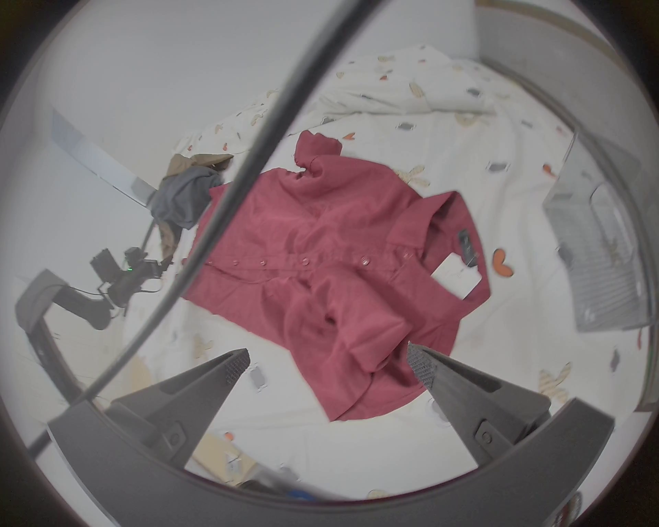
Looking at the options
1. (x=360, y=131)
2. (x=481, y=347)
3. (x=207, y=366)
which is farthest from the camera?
(x=360, y=131)

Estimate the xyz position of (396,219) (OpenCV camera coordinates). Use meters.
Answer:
(0.096, -0.063, 0.239)

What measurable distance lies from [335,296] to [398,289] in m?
0.081

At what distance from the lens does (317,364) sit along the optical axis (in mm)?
205

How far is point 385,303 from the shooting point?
0.187 metres

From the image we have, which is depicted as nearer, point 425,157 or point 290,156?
point 425,157

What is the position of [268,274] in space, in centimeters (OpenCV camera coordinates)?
(-10.3, 1.8, 29.8)

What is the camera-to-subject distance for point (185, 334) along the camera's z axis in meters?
0.349

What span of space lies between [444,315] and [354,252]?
14.3cm

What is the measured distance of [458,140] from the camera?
265 mm

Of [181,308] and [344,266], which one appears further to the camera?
[181,308]

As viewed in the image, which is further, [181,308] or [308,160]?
[181,308]

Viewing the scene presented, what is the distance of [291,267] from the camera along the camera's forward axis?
279 mm

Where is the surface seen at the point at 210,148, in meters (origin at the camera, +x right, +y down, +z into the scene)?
(-0.625, -0.609, 0.726)

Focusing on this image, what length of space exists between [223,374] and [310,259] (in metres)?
0.215

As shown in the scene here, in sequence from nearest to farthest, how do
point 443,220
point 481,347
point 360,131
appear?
1. point 481,347
2. point 443,220
3. point 360,131

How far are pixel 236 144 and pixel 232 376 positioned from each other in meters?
0.899

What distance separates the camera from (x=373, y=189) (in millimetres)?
249

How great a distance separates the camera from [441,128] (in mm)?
291

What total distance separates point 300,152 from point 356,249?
223mm

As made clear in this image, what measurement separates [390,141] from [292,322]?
1.324 feet

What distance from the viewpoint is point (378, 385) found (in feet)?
0.560

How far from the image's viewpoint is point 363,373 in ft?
0.597
